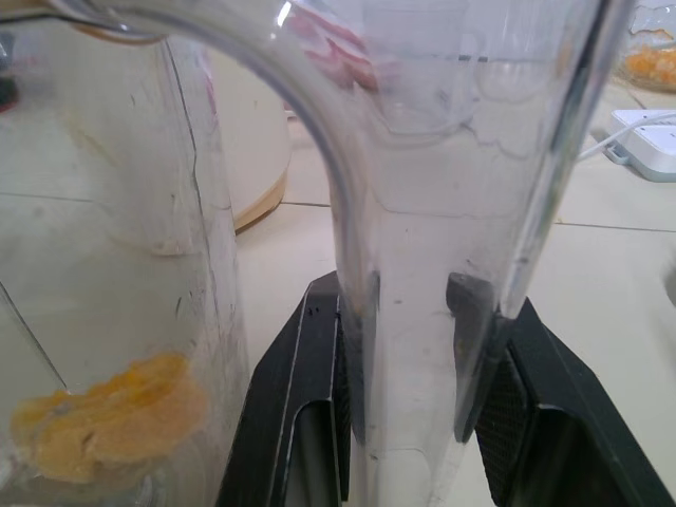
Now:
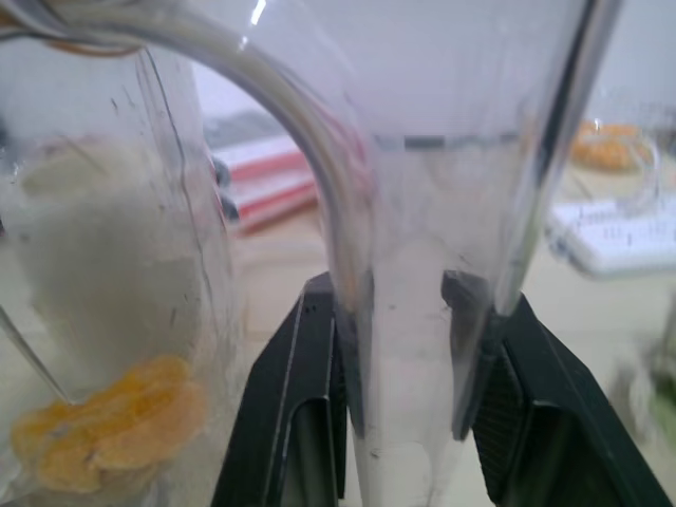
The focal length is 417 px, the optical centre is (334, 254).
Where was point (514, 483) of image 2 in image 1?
on the gripper
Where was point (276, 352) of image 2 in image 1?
on the gripper
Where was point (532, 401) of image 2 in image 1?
on the gripper
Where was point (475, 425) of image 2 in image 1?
on the gripper
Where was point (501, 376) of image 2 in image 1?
on the gripper
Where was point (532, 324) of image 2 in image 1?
on the gripper
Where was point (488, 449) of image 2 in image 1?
on the gripper
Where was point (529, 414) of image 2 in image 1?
on the gripper
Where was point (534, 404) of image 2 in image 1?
on the gripper
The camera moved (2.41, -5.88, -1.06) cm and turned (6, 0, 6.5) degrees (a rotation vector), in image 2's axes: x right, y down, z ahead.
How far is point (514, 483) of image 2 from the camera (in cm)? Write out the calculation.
Match in image 1: it moves with the camera, so can't triangulate
Depth by eye: about 6.5 cm
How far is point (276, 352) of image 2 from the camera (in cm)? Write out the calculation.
Match in image 1: it moves with the camera, so can't triangulate
Depth by eye: about 6.6 cm
